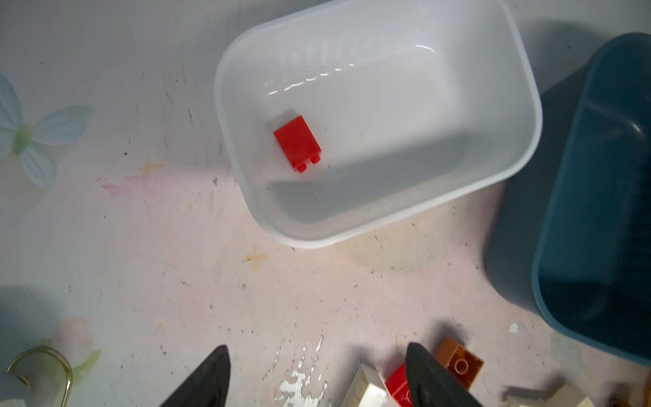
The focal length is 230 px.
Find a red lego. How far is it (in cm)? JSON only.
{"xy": [295, 137], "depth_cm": 22.1}
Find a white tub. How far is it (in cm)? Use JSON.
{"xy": [405, 79], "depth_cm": 24.4}
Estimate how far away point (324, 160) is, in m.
0.24
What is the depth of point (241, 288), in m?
0.23
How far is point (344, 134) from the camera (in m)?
0.24
